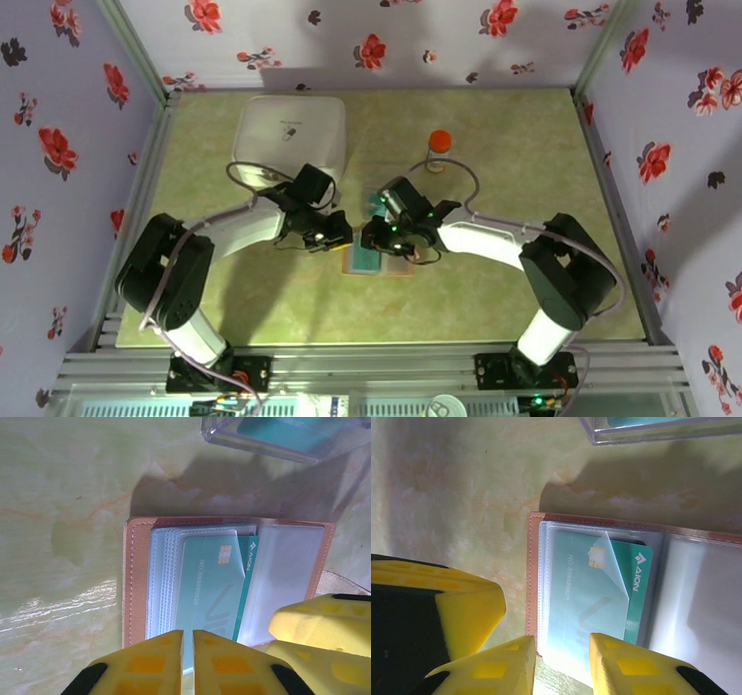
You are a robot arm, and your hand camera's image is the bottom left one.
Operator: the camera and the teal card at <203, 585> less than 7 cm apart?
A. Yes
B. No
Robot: B
